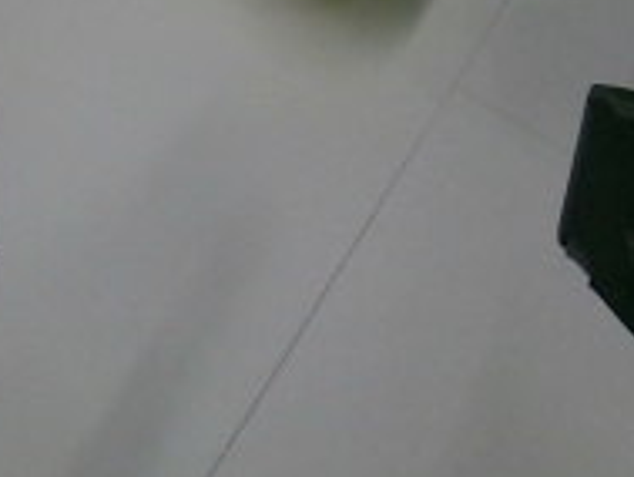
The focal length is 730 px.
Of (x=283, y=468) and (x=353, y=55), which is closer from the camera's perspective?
(x=283, y=468)

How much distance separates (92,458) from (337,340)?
67mm

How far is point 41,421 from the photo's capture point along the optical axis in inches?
6.44

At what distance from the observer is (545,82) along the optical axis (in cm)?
25.5

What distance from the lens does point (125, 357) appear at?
175 millimetres

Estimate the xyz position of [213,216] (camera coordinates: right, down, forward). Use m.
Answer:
(-0.029, -0.006, 0.198)

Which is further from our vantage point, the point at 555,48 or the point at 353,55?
the point at 555,48

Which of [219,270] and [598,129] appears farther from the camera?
[219,270]

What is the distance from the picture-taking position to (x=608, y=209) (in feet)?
0.31

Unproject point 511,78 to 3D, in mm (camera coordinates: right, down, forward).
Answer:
(65, -54, 251)

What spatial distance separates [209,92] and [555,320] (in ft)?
0.39

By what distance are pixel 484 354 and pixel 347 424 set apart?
4.4 cm

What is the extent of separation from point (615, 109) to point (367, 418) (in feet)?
0.37

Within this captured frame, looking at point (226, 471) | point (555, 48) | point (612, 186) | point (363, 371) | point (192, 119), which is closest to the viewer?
point (612, 186)

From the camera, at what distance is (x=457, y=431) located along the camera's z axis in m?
0.19

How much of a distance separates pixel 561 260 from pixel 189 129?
115 millimetres

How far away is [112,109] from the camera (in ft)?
0.67

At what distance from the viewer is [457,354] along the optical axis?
0.20 m

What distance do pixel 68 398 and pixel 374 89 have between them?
132 millimetres

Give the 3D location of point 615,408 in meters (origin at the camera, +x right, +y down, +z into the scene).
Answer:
(0.078, 0.044, 0.205)

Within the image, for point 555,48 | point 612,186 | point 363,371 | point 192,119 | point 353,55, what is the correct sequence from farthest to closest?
point 555,48
point 353,55
point 192,119
point 363,371
point 612,186

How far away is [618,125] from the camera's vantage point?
0.304 ft

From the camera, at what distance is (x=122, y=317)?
0.588 ft
